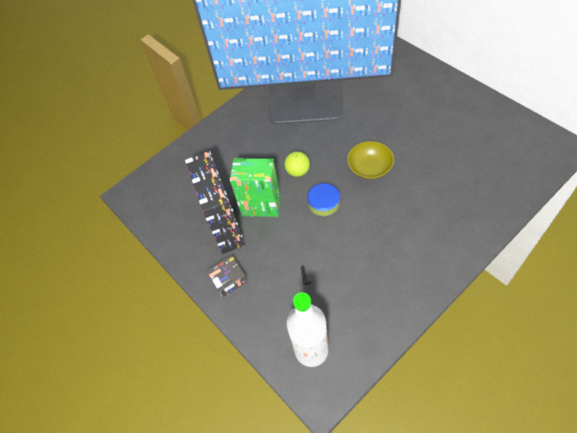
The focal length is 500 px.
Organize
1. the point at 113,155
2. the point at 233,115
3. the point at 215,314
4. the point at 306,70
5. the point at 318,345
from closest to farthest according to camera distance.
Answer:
the point at 318,345, the point at 215,314, the point at 306,70, the point at 233,115, the point at 113,155

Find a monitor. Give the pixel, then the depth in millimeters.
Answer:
(299,50), 1355 millimeters

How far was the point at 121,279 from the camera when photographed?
230.0 cm

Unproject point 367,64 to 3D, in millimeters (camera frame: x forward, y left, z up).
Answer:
(1398, -217, 422)

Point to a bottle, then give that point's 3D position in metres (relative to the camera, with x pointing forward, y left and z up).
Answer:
(307,332), at (0.945, -0.036, -0.216)

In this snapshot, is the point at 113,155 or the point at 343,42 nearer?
the point at 343,42

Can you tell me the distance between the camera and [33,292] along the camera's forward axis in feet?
7.58

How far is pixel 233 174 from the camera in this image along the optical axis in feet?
3.94

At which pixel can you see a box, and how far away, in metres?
[256,186], 1.211 metres

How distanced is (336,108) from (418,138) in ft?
0.84

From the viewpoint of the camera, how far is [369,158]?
1.39m

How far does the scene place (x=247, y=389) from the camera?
1997 mm

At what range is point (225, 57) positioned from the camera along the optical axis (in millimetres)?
1376

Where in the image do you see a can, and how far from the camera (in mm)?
(324, 199), 1299 mm

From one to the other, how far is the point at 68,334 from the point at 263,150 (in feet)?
4.47

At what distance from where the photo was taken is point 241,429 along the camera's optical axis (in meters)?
1.92

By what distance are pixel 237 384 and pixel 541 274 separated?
1.34m

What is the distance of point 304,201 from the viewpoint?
4.409 feet

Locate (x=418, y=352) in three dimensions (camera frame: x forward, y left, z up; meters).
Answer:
(2.011, -0.515, -0.539)

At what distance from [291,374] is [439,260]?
444 mm

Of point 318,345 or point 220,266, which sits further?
point 220,266
